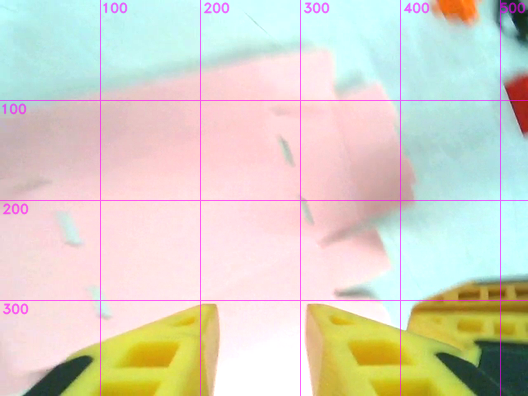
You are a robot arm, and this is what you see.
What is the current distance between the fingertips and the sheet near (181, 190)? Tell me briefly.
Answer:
The sheet near (181, 190) is 130 millimeters away.
